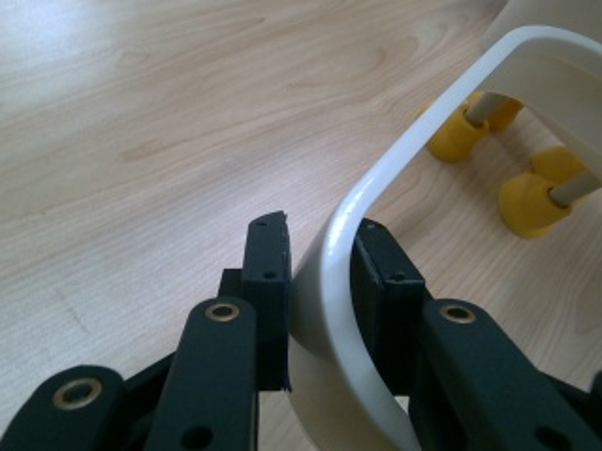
**closest to cam between the surface at x=279, y=198 and the surface at x=506, y=250?
[a] the surface at x=506, y=250 [b] the surface at x=279, y=198**
b

**Okay, the surface at x=95, y=280 versus the surface at x=42, y=29: which one's closer to the camera?
[a] the surface at x=95, y=280 [b] the surface at x=42, y=29**
a

**Does the camera see the surface at x=273, y=418 at a greater distance than the surface at x=217, y=115?
[a] No [b] Yes**
a

**the camera and the surface at x=160, y=49 more than 300 millimetres apart?
[a] No [b] Yes**
a

**distance from the surface at x=42, y=29 to the surface at x=95, y=280?
[a] 70 millimetres [b] 151 millimetres [c] 706 millimetres [d] 326 millimetres**
b

